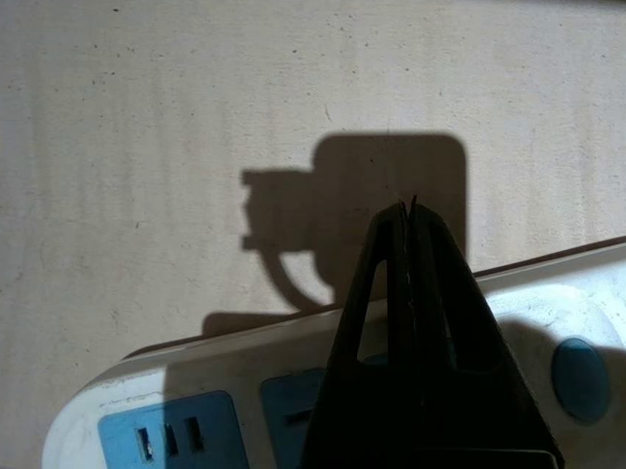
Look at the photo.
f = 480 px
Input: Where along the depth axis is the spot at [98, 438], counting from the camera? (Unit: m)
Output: ~0.135 metres
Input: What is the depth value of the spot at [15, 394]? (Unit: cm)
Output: ~16.7 centimetres
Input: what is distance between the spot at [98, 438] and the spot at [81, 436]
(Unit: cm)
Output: ~0.5 centimetres
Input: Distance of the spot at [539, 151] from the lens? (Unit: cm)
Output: ~14.0 centimetres
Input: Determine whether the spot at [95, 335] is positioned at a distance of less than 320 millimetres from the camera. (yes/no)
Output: yes
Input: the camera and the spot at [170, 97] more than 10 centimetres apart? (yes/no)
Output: yes
